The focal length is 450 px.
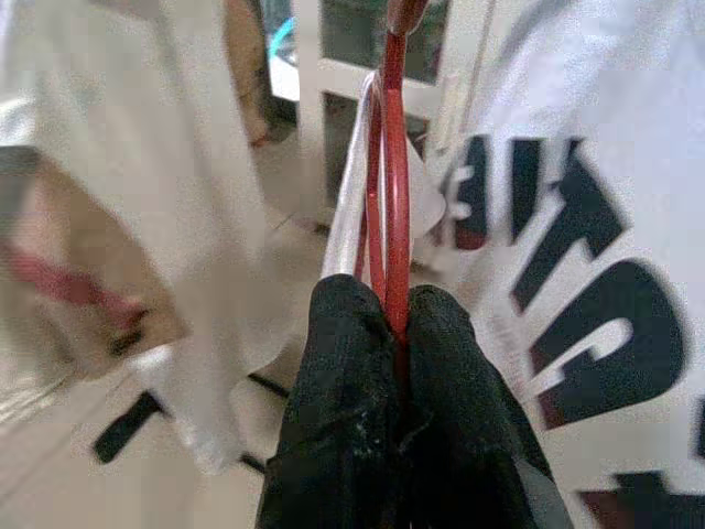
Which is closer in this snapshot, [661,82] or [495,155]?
[661,82]

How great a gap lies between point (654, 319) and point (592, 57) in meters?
0.139

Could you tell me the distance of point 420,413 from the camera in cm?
6.5

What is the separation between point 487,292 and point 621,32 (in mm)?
194

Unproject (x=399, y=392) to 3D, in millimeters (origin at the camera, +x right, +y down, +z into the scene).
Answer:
(8, 21, 71)

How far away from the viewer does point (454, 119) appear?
31.40 inches

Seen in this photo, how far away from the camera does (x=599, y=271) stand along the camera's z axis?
9.89 inches

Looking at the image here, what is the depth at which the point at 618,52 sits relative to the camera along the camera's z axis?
22.3 centimetres

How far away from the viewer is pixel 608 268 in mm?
246

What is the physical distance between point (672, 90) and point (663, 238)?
0.069 metres

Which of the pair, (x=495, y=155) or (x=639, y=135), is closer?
(x=639, y=135)

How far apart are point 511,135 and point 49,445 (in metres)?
0.997

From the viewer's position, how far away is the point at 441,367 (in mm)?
68

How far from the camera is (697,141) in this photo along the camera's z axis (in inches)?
7.88

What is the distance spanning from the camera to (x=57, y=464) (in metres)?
0.844

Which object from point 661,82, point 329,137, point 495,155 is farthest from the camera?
point 329,137

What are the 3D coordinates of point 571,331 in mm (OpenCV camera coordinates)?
(133, 44, 269)
